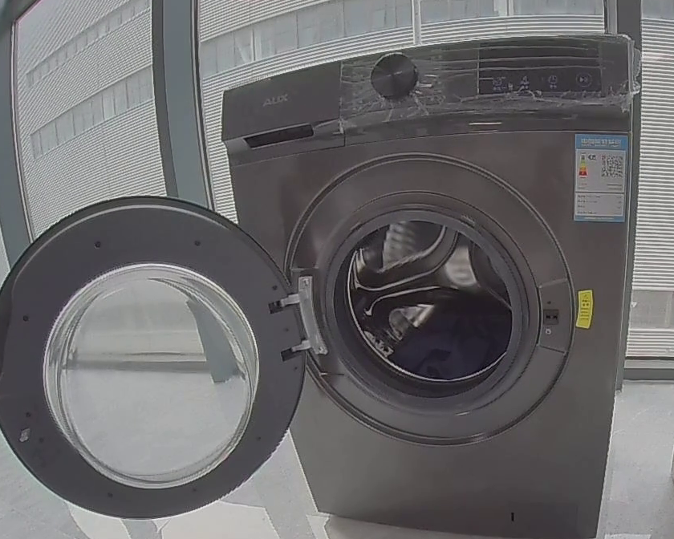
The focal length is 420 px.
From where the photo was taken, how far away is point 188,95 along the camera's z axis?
160.7 centimetres

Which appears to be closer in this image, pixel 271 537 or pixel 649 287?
pixel 271 537

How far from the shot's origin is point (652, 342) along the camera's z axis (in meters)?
1.058

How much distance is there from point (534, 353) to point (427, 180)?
28.6cm

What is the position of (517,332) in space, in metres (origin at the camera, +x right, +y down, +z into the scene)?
(0.247, 0.084, 0.543)

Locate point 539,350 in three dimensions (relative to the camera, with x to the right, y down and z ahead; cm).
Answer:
(28.0, 10.9, 53.3)

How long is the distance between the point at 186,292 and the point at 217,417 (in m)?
0.188

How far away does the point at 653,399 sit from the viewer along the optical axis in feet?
3.074

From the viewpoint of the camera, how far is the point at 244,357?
2.076 ft

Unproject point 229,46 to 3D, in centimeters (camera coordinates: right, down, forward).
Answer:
(-43.4, -80.8, 155.5)

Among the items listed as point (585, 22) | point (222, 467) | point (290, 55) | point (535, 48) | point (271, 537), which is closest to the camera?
point (535, 48)

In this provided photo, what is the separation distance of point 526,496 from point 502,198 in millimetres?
502

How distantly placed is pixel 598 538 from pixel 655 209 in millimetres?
943

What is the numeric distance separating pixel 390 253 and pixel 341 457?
1.295ft

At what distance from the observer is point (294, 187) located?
2.138ft

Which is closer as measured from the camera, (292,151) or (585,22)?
(292,151)

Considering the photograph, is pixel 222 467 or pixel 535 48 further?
pixel 222 467

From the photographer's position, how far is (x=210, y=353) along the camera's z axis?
0.614 m

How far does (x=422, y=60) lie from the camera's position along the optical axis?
0.522m

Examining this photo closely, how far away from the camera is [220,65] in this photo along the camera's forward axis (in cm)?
158.5

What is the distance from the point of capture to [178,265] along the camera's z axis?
1.932ft

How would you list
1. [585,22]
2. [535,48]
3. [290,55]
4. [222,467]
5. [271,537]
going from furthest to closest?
[290,55]
[585,22]
[271,537]
[222,467]
[535,48]

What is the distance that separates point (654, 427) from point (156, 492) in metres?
1.135
